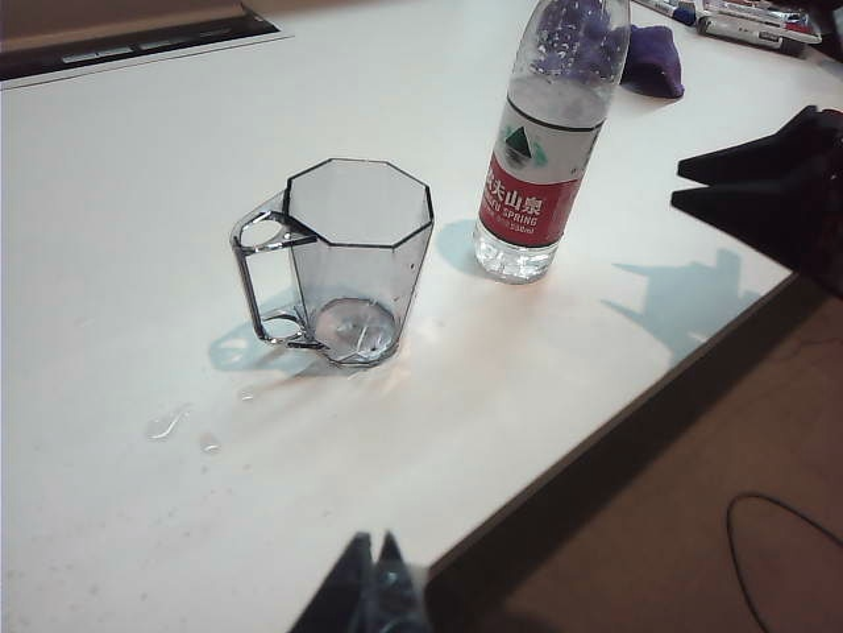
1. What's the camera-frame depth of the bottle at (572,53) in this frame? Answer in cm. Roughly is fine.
32 centimetres
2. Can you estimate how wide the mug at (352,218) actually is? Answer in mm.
97 millimetres
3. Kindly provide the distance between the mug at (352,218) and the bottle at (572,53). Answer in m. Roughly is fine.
0.15 metres
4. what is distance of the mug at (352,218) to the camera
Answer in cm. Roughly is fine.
35 centimetres
